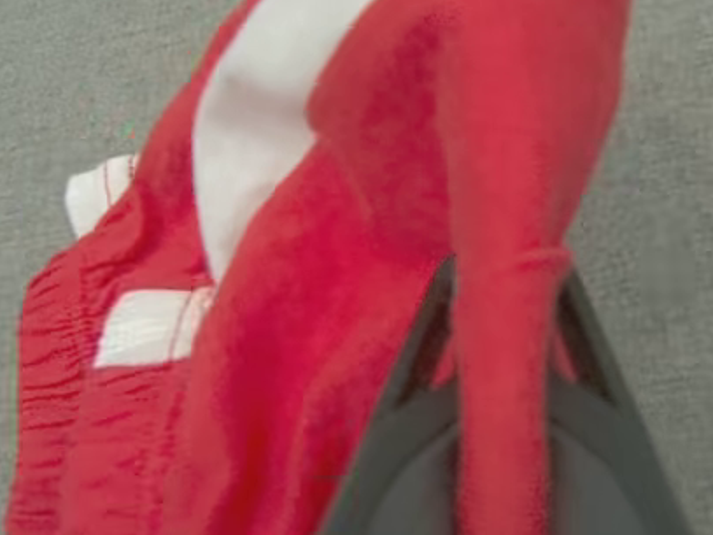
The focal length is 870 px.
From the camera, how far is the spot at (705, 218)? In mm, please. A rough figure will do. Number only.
183
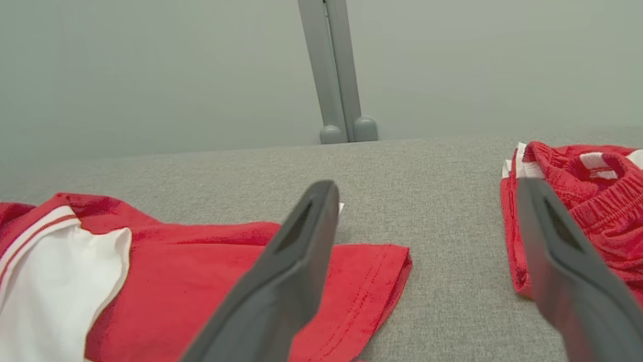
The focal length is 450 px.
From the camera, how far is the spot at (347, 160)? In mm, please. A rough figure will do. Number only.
432
